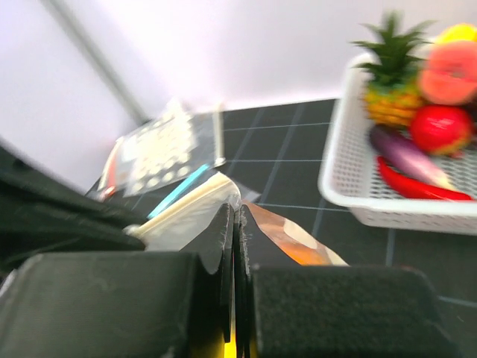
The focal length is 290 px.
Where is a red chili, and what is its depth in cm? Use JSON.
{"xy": [410, 188], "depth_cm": 39.1}
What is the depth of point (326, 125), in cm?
59.6
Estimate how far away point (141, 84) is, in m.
0.89
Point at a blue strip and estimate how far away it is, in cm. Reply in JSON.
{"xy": [191, 178], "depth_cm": 63.5}
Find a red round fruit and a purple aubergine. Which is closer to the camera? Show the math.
Red round fruit: at (441, 130), depth ~ 39.4 cm
Purple aubergine: at (391, 145), depth ~ 43.7 cm
Comparison: 39.4 < 43.7
Closer to the camera: red round fruit
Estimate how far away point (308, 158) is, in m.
0.55
